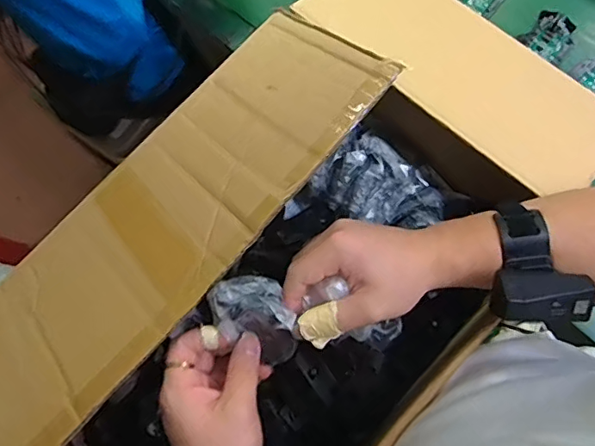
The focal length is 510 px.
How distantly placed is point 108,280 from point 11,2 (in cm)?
59.2

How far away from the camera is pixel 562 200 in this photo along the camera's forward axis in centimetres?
39.2

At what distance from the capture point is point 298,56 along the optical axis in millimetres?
466

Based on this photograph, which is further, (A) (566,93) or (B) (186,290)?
(A) (566,93)

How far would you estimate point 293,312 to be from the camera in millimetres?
397

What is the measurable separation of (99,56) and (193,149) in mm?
468

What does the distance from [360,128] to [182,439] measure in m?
0.361

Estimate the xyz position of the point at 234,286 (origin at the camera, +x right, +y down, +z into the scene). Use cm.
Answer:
(-4.6, 4.6, 39.1)

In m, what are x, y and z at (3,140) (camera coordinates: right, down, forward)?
(-0.921, -0.262, 1.673)

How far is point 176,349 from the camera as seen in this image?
1.354 ft

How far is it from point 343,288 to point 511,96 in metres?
0.267

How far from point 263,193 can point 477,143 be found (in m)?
0.205

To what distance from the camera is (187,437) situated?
38.2 cm

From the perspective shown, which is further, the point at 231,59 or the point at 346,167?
the point at 346,167

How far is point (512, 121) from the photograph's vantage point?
47.9cm

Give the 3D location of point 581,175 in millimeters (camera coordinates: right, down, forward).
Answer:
(269, -45, 467)

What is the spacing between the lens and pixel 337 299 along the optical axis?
394mm

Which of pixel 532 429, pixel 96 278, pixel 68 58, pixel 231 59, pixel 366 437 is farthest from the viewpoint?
pixel 68 58

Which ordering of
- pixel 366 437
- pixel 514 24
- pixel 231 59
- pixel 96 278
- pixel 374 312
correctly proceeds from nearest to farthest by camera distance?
pixel 374 312
pixel 96 278
pixel 231 59
pixel 366 437
pixel 514 24

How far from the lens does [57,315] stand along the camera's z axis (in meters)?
0.451

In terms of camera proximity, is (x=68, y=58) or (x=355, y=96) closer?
(x=355, y=96)

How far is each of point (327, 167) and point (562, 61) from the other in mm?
424

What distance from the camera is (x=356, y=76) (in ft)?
1.401
